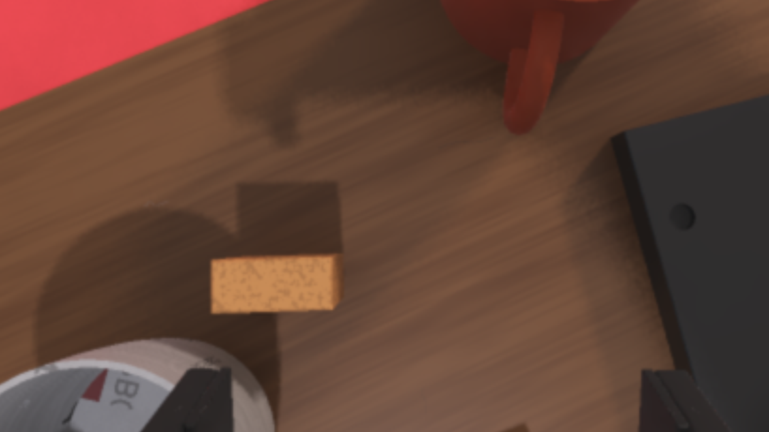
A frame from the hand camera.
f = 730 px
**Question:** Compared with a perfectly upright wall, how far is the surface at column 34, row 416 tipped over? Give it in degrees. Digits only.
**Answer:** 4

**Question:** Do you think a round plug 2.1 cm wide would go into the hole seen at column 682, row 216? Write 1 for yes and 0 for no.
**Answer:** 0

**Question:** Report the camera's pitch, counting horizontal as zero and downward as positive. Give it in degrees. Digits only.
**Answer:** 88

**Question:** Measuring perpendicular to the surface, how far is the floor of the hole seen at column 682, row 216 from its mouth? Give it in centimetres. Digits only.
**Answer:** 0.4

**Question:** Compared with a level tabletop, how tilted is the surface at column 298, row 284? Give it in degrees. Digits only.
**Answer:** 0

